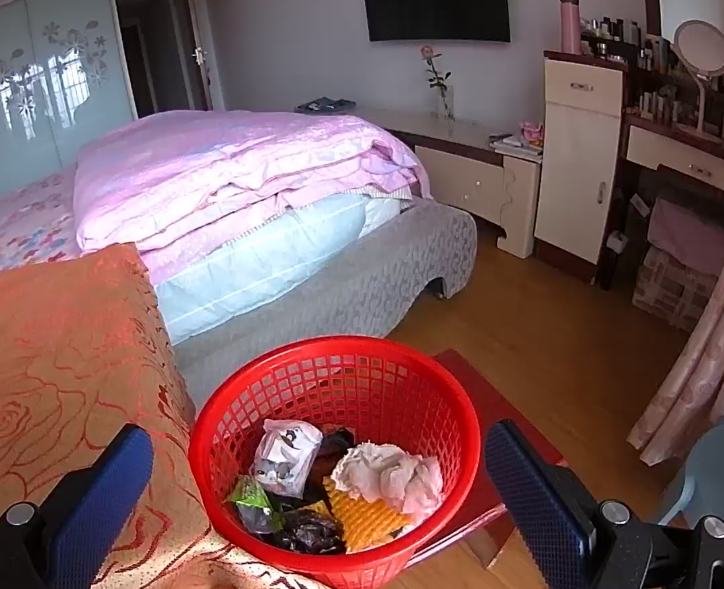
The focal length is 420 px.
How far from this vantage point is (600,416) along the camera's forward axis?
88.4cm

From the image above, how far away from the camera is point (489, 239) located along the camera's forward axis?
5.489 ft

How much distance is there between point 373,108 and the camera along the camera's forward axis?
234.6 centimetres

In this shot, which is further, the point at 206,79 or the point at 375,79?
the point at 206,79

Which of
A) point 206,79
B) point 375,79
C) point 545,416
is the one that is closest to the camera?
point 545,416

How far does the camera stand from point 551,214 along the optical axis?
1385mm

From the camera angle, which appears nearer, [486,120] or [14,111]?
[486,120]

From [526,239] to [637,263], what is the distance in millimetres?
462

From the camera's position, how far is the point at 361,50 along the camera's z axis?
87.29 inches

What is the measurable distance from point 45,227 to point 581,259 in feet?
5.91

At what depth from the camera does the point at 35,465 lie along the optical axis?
0.19m

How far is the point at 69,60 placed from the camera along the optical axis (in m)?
2.44

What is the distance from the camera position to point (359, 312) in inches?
40.59

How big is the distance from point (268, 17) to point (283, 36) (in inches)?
10.16

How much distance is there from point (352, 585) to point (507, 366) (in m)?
0.93

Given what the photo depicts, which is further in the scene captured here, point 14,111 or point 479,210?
point 14,111

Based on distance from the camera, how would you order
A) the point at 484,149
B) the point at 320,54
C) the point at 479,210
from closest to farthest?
the point at 484,149 → the point at 479,210 → the point at 320,54

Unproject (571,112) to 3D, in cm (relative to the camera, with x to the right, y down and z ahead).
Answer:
(68.9, -58.6, 112.7)

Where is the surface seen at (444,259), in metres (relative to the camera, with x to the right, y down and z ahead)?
(0.241, -0.102, 1.194)

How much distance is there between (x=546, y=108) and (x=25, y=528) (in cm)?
148.6

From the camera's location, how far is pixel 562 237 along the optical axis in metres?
1.39

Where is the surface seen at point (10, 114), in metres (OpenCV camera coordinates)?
(-2.866, -1.585, 2.278)

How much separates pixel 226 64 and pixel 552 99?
11.460ft
